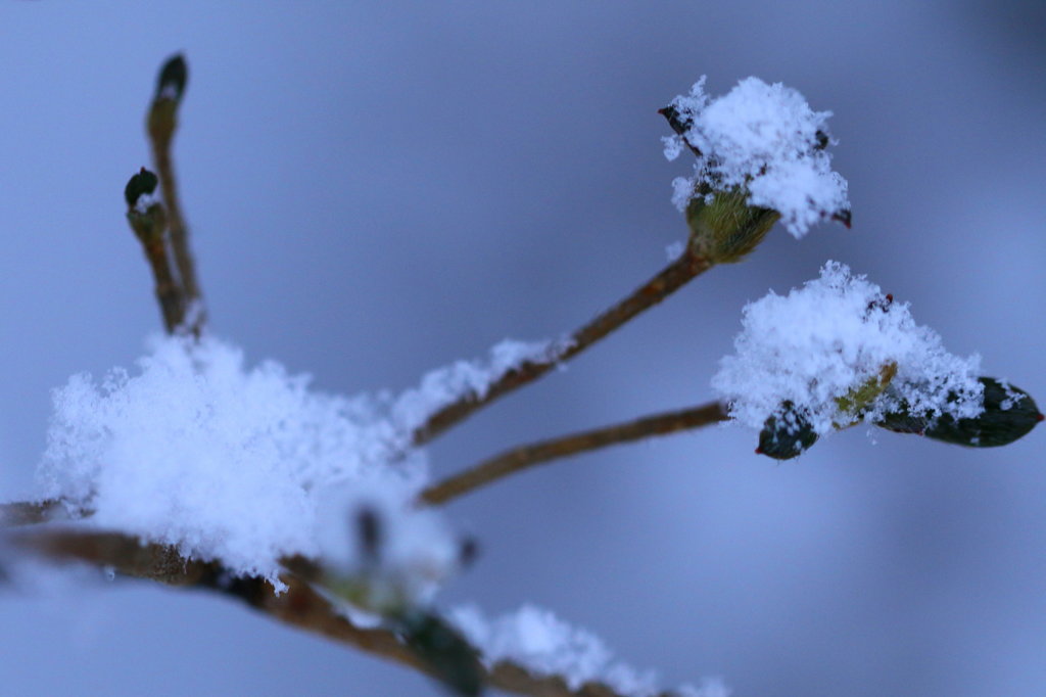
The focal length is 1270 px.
how far is the snow-laden bud cluster at pixel (842,360) from the dark green leaf tip at pixel (993,421) in real life
A rough figure will do.
12 millimetres
Tell me the distance between the camera and the snow-laden bud cluster at pixel (842,360).
(A) 97 millimetres
(B) 147 millimetres
(A) 97 millimetres
real length of the thin branch fork at pixel (569,448)?
(A) 17 millimetres
(B) 27 millimetres
(B) 27 millimetres
Looking at this photo, what's the depth of the dark green leaf tip at pixel (993,421)?
(A) 96 millimetres
(B) 44 millimetres
(A) 96 millimetres
